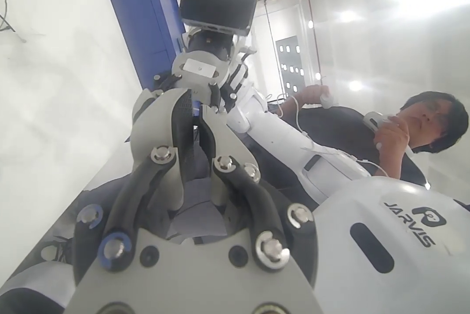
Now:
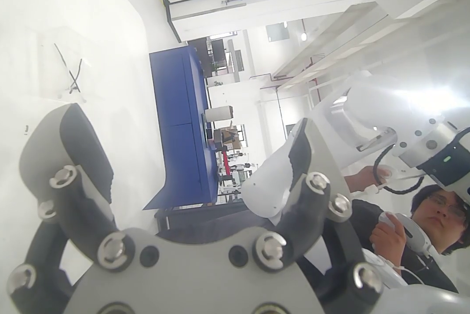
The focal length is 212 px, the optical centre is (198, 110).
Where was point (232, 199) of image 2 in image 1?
hidden
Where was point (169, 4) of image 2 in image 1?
out of view
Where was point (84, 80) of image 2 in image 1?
[16, 17]
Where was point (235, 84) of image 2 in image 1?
hidden
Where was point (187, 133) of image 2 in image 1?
[163, 61]
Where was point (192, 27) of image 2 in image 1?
out of view
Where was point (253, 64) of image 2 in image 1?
out of view
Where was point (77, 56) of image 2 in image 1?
out of view
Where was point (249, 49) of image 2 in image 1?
out of view
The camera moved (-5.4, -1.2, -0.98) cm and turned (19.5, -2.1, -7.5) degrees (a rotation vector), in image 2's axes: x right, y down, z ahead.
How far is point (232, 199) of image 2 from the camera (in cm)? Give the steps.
Same point in image 1: hidden, so can't triangulate
Depth by eye ~ 231.8 cm
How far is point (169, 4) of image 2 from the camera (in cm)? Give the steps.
Same point in image 1: out of view, so can't triangulate
Depth by eye ~ 452.4 cm
